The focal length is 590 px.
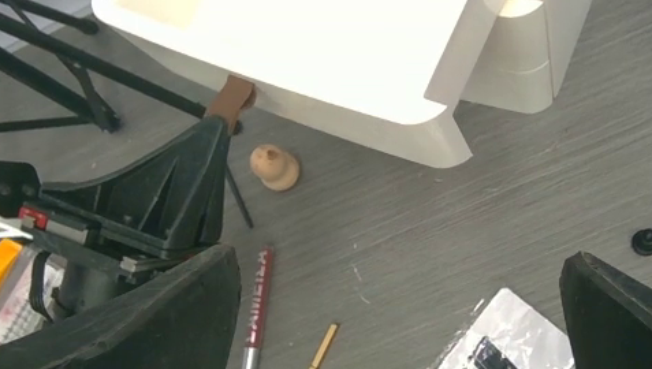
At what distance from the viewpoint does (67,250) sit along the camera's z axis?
1.191ft

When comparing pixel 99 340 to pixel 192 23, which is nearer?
pixel 99 340

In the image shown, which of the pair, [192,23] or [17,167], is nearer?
[17,167]

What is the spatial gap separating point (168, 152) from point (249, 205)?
0.225 meters

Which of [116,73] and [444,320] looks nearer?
[444,320]

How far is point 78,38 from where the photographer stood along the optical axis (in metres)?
0.763

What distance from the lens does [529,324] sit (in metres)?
0.453

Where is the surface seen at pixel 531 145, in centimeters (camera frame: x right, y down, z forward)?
(18.1, -3.4, 50.1)

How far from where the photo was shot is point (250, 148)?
2.016ft

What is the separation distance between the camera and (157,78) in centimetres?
69.3

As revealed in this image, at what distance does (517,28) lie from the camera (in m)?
0.389

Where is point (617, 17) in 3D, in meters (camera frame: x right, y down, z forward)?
(0.265, -0.153, 0.507)

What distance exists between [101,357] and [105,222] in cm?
29.5

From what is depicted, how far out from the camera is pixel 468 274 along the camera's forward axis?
487mm

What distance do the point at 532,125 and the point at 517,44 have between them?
0.387 ft

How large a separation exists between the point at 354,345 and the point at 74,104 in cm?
37.2

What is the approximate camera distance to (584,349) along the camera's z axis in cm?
12.3

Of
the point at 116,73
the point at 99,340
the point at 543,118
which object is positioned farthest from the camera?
the point at 116,73

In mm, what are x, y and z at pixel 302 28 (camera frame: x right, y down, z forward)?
(-15, -111, 427)

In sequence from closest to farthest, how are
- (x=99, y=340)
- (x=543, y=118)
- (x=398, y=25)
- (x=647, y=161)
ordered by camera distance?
(x=99, y=340) → (x=398, y=25) → (x=647, y=161) → (x=543, y=118)

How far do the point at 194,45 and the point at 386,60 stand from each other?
0.392 feet

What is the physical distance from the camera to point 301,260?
55.2 cm

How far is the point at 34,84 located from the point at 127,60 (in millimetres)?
146
